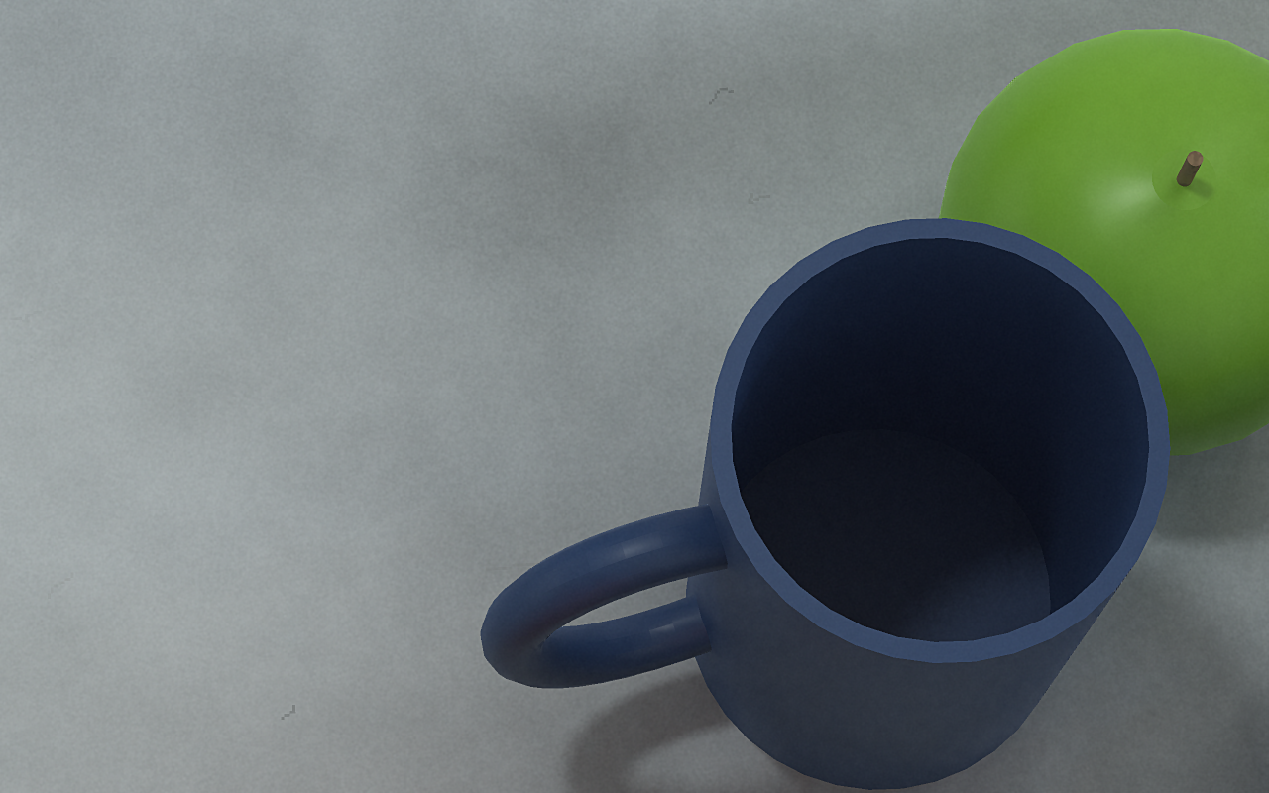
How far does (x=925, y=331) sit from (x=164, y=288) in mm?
146

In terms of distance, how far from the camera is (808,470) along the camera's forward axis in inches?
24.08

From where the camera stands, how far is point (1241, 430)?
0.581 m

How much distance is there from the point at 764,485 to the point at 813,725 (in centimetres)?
6.4

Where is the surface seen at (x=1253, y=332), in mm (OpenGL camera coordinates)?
(99, 10, -564)

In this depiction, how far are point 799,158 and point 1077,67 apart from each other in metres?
0.070

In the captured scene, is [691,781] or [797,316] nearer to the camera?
[797,316]

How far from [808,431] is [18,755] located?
14.6 centimetres

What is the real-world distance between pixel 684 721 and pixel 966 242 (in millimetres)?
128

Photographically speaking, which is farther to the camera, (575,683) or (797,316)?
(575,683)

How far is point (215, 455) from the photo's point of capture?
2.017 feet

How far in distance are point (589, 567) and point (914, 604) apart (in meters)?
0.108

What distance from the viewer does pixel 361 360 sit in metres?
0.620

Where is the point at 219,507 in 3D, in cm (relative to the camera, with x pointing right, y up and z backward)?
(-7.2, -1.9, -61.2)

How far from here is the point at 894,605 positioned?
0.606 m

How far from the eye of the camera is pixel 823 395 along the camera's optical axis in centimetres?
58.4

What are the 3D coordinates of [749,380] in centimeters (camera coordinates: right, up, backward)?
(1.7, 0.2, -52.6)

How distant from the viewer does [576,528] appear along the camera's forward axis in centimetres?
61.2

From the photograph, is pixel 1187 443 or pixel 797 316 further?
pixel 1187 443

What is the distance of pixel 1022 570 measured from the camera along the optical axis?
608mm

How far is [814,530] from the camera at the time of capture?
1.997ft
